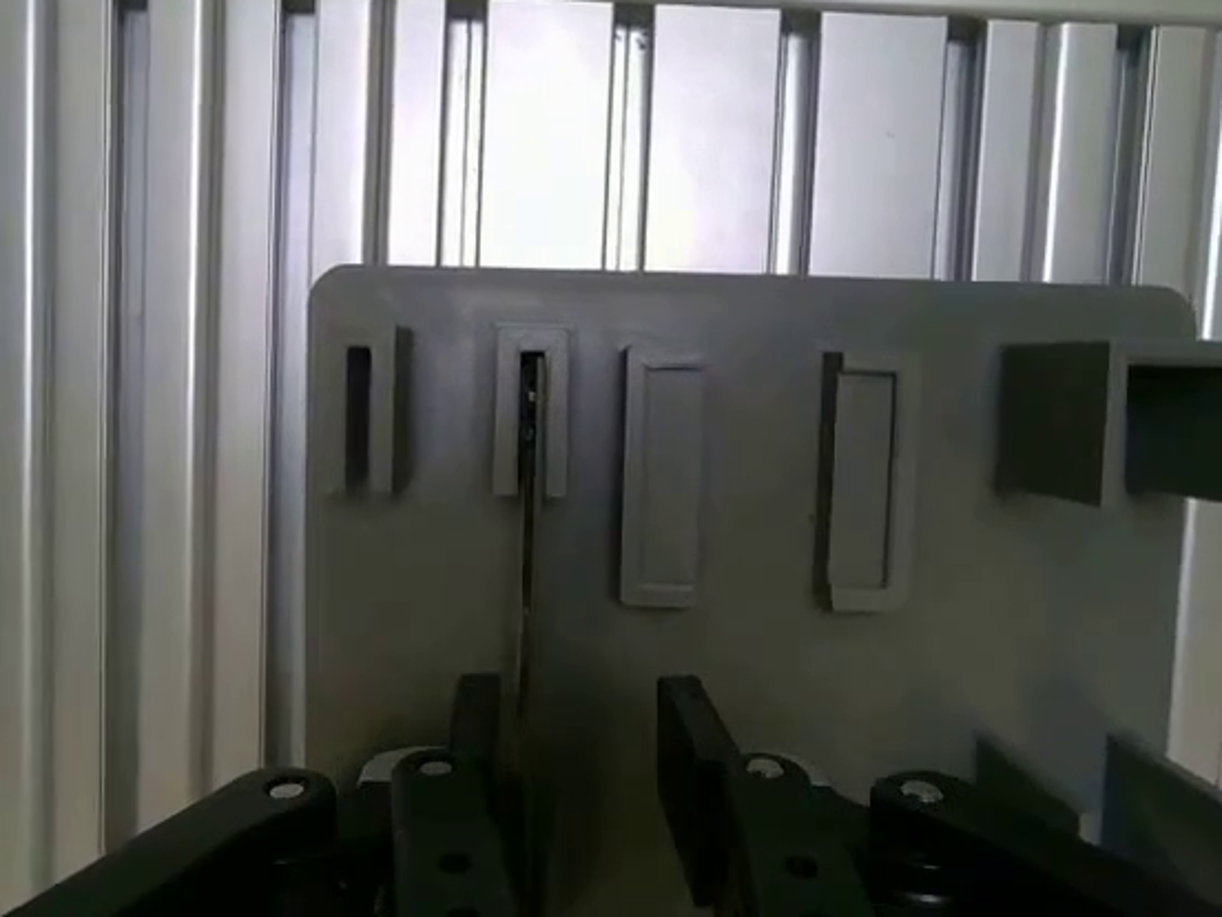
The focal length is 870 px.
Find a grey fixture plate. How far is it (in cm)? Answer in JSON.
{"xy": [1019, 627], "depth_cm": 20.5}
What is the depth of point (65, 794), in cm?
21.4
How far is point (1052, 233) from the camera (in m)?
0.208
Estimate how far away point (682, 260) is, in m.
0.207
